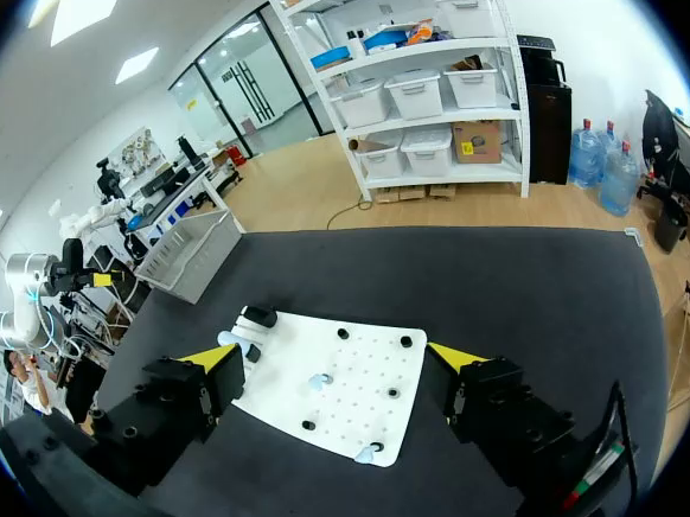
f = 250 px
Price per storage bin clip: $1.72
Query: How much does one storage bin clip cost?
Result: $1.72 each
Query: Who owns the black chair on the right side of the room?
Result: The photo doesn't show who owns the chair, so I can't tell.
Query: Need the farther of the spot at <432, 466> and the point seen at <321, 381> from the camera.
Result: The point seen at <321, 381>
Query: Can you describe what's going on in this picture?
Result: Two black grippers with yellow tips reach over a dark table holding a white perforated board with small black and pale blue pieces, in a bright room with shelves, water bottles and other robot arms.
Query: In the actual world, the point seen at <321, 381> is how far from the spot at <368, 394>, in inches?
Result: Around 2.3 inches
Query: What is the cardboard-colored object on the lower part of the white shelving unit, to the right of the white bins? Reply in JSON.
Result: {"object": "cardboard box"}
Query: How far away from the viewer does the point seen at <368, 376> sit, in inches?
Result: Around 10.1 inches
